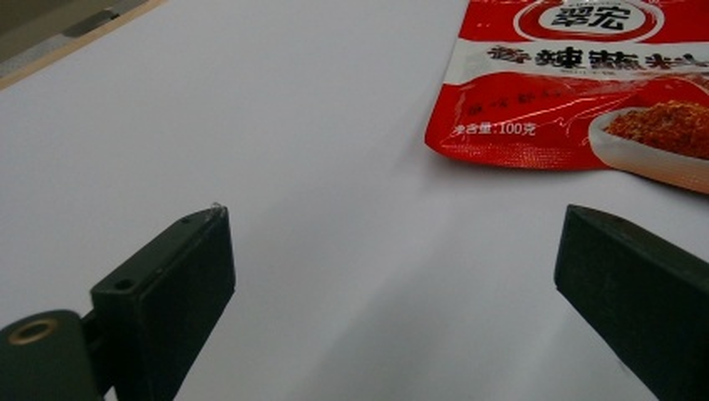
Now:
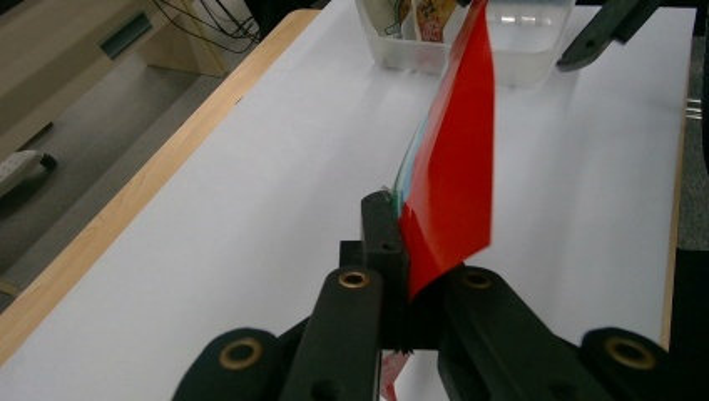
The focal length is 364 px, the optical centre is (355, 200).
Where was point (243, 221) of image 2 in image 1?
[243, 32]
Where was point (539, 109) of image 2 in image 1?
out of view
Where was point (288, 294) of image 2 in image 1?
[265, 100]
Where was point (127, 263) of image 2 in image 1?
[105, 56]
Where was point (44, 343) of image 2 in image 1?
out of view
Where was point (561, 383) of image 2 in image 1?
on the gripper
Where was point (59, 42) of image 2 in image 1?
out of view
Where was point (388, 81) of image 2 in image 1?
out of view
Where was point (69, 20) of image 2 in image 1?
out of view
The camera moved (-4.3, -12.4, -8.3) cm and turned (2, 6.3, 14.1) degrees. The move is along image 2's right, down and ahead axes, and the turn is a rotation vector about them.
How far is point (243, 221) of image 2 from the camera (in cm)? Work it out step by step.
In image 1: (243, 32)
Lens distortion: small
With the camera's turn undone = (243, 32) rotated by (-2, -6.3, -14.1) degrees = (162, 78)
Parallax in y = 78 - 221 = -143 px
Pixels from centre = 78 - 200 = -122 px
Depth = (focal length * move down - pixels from centre * move ahead) / parallax = (364 * (-12.4) - (-122) * (-8.3)) / (-143) = (-4513.6 - 1012.6) / (-143) = -5526.2 / (-143) = 38.6 cm
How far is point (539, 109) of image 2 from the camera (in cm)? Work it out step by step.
In image 1: out of view, so can't triangulate
Depth by eye: about 38.1 cm
